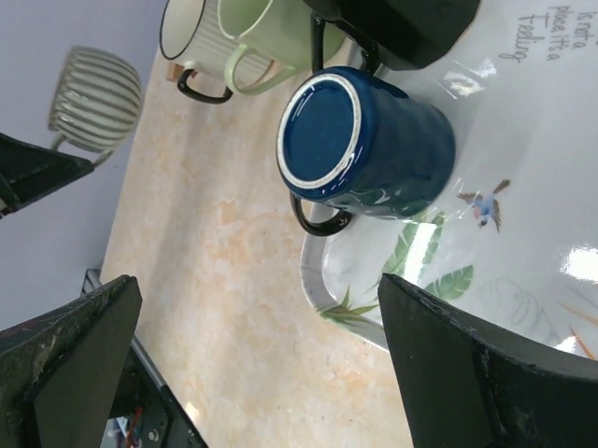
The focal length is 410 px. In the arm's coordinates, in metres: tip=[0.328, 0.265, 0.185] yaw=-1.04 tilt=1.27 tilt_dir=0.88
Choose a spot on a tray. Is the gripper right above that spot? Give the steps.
Tray: pixel (545, 89)
Spot straight below the gripper: (453, 302)
Error right in the picture: about 0.071 m
Error up in the picture: about 0.117 m
Picture right, in the arm's axes = (cos(yaw), sin(yaw)) = (cos(-1.04), sin(-1.04)) = (0.506, -0.862)
Picture up, in the arm's axes = (-sin(yaw), cos(yaw)) = (0.862, 0.506)
Move = error right * picture right + error up * picture up = 0.071 * (0.506, -0.862) + 0.117 * (0.862, 0.506) = (0.137, -0.002) m
Goal = tip + move = (0.328, 0.265) + (0.137, -0.002) = (0.465, 0.263) m
Length of the move = sqrt(0.137^2 + (-0.002)^2) = 0.137 m
Lined up (within 0.02 m)? 0.137 >= 0.02, so no
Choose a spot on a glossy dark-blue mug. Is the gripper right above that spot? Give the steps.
Glossy dark-blue mug: pixel (366, 145)
Spot straight below the gripper: (453, 302)
Error right in the picture: about 0.000 m
Error up in the picture: about 0.080 m
Picture right, in the arm's axes = (cos(yaw), sin(yaw)) = (cos(-1.04), sin(-1.04)) = (0.506, -0.862)
Picture up, in the arm's axes = (-sin(yaw), cos(yaw)) = (0.862, 0.506)
Move = error right * picture right + error up * picture up = 0.000 * (0.506, -0.862) + 0.080 * (0.862, 0.506) = (0.069, 0.040) m
Goal = tip + move = (0.328, 0.265) + (0.069, 0.040) = (0.397, 0.305) m
Length of the move = sqrt(0.069^2 + 0.040^2) = 0.080 m
Lined up (within 0.02 m)? 0.080 >= 0.02, so no
